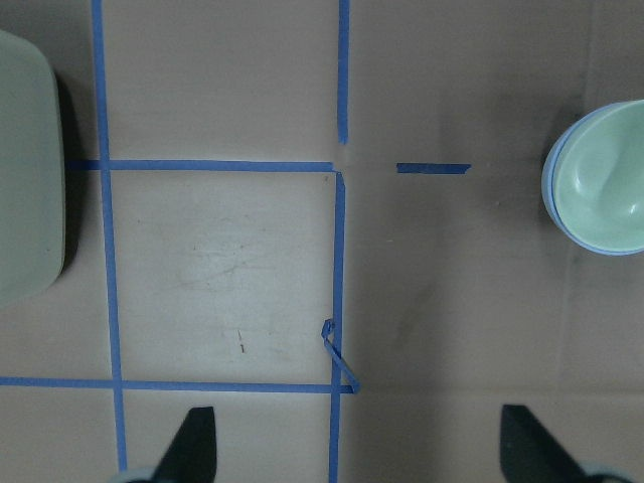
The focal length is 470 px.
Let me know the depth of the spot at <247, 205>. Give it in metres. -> 0.478 metres
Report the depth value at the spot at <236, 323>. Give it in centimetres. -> 49.9 centimetres
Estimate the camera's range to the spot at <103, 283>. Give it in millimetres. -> 495 millimetres
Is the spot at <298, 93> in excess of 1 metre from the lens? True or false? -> false
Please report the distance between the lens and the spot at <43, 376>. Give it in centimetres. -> 51.3 centimetres
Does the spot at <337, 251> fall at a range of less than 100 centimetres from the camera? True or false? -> true
